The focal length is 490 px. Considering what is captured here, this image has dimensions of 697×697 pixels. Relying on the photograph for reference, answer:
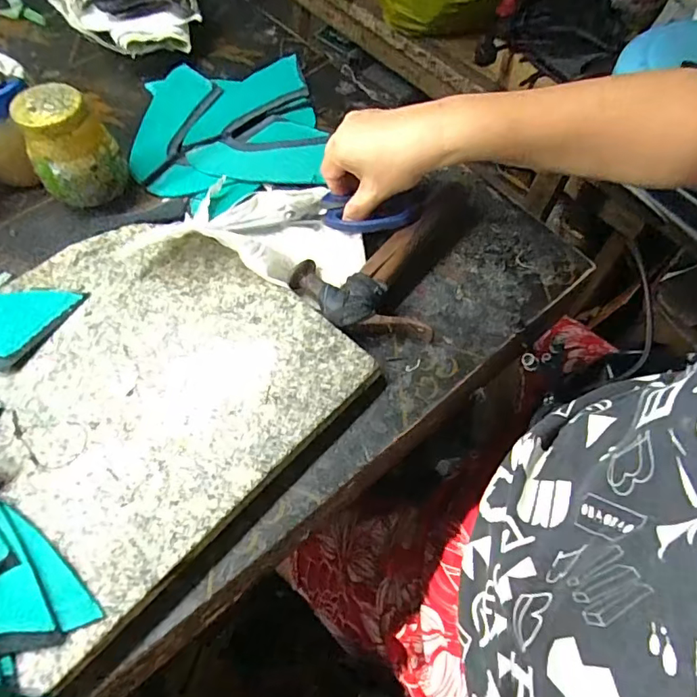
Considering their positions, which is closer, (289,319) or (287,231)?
(289,319)

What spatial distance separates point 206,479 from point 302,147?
34.5cm

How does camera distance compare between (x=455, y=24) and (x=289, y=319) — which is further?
(x=455, y=24)

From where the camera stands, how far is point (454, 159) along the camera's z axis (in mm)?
362

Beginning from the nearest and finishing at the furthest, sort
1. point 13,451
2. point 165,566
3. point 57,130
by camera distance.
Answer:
point 165,566, point 13,451, point 57,130

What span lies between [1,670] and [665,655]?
333 millimetres

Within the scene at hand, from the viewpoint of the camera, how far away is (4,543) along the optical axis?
1.000ft

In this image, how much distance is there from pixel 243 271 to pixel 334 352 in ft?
0.354

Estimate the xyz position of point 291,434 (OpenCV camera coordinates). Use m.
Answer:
(-0.039, 0.059, 0.344)

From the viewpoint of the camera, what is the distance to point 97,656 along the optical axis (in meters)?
0.293

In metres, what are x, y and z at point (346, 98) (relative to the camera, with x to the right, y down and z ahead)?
(0.000, -0.282, 0.547)

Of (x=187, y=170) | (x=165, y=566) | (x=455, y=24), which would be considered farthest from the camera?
(x=455, y=24)

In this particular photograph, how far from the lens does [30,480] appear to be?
13.17 inches

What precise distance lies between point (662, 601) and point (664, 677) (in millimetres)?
30

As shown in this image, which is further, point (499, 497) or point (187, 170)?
point (187, 170)

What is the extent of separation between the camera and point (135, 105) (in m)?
0.559

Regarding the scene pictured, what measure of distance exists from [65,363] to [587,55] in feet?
2.867

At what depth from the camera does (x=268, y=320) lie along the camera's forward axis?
1.276ft

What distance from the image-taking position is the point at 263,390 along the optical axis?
1.185ft

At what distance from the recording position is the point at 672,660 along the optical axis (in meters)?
0.187

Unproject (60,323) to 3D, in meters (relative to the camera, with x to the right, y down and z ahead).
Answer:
(-0.224, -0.020, 0.393)

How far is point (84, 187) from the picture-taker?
445mm

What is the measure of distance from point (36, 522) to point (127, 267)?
204mm
